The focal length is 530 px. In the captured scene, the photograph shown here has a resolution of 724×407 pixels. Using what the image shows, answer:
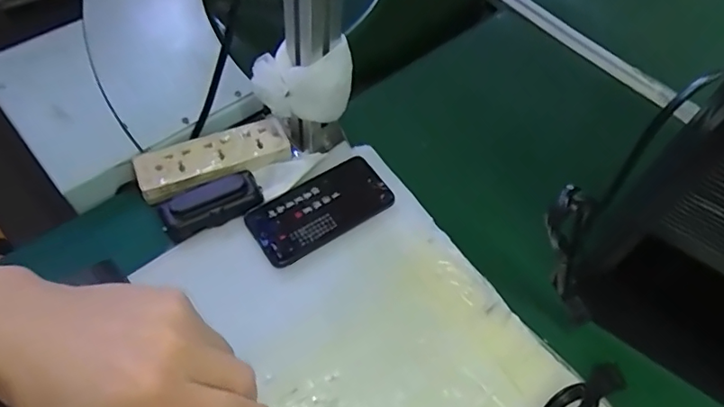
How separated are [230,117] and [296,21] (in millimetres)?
209

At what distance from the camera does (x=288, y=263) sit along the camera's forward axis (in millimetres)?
545

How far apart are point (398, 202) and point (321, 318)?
15.7 cm

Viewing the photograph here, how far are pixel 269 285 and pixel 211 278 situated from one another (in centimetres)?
5.9

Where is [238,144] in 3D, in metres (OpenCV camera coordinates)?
(-0.142, -0.068, 0.608)

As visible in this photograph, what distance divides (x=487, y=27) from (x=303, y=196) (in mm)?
452

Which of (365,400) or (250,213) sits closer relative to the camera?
(365,400)

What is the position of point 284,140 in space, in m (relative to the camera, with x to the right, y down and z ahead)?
(-0.091, -0.073, 0.616)

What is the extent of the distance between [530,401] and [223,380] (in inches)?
12.81

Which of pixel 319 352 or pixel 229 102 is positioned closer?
pixel 319 352

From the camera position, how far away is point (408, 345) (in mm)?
514

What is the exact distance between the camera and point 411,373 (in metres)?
0.502

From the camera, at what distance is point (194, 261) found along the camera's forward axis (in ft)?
1.778

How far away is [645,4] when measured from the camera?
1.089 meters

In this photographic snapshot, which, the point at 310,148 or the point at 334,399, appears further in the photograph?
the point at 310,148

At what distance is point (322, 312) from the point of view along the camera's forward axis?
1.709ft

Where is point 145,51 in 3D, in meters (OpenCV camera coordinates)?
(-0.295, -0.207, 0.723)

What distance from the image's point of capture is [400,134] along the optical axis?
0.924 meters

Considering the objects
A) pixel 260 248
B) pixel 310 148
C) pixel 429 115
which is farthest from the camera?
pixel 429 115

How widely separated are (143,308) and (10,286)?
7.1 cm

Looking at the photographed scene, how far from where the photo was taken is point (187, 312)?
0.285 metres

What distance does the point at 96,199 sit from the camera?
0.597 meters

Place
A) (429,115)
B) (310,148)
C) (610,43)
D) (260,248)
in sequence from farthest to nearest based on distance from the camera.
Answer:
1. (610,43)
2. (429,115)
3. (310,148)
4. (260,248)
